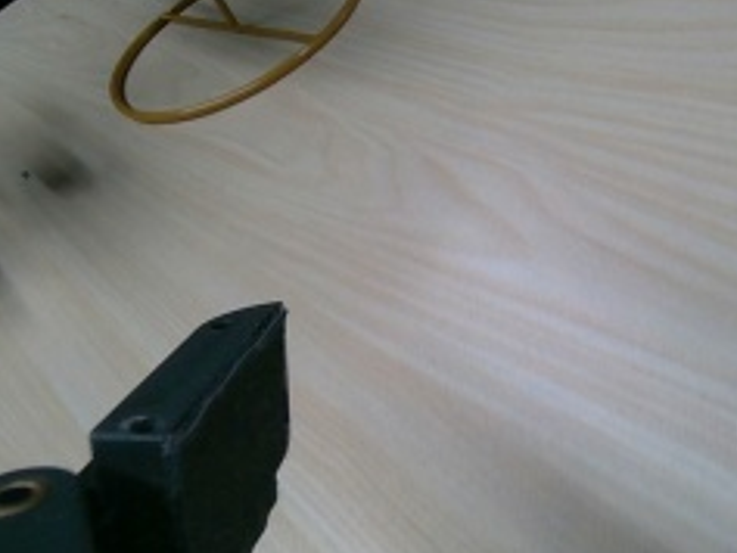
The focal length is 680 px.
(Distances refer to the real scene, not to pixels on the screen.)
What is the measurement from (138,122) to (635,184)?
0.275m

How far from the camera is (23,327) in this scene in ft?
0.988

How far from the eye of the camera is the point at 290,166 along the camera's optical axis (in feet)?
0.966

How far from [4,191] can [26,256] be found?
7.7 centimetres

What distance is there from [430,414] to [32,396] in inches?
6.47

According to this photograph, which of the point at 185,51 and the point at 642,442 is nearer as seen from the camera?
the point at 642,442

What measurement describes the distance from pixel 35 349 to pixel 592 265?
0.727ft

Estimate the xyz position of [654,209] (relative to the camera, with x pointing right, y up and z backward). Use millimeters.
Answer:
(88, 21, -199)

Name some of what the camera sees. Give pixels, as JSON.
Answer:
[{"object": "ring", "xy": [244, 29]}]

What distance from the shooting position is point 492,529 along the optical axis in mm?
160

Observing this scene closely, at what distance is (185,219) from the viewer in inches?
11.93

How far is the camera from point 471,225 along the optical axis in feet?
0.745

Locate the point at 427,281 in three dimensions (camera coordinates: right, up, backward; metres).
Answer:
(0.020, -0.002, -0.220)

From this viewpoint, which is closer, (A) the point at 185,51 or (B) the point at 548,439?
(B) the point at 548,439

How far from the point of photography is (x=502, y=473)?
0.168 m

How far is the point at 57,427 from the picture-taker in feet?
0.826

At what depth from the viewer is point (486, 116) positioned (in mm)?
260

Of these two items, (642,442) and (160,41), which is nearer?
(642,442)
